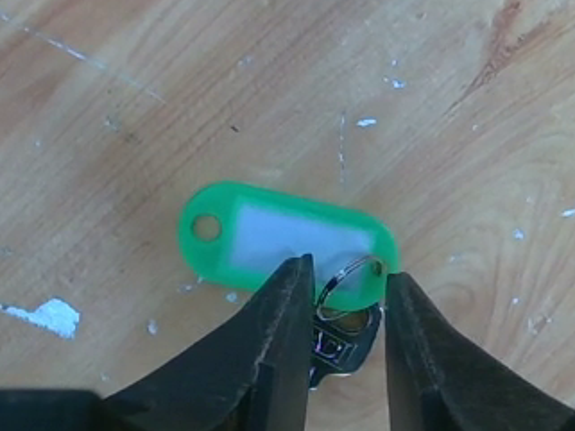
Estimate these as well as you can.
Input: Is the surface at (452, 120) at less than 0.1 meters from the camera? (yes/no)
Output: no
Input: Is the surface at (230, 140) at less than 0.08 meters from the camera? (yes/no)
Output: no
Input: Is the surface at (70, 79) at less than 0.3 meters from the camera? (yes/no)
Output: yes
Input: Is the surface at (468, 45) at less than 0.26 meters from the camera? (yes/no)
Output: yes
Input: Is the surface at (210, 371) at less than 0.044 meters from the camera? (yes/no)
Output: no
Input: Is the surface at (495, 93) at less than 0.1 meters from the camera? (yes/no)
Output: no
